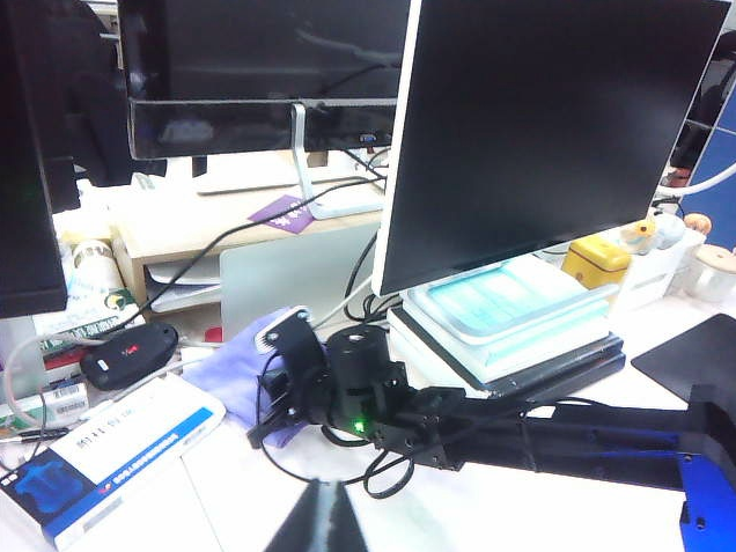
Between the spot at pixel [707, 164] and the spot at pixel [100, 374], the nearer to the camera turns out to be the spot at pixel [100, 374].
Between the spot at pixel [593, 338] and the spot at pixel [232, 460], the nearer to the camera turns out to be the spot at pixel [232, 460].
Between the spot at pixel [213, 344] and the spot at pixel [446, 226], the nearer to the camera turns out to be the spot at pixel [446, 226].
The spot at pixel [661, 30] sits 23.7 inches from the camera.
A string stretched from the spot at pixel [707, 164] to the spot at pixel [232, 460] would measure 116.4 inches.
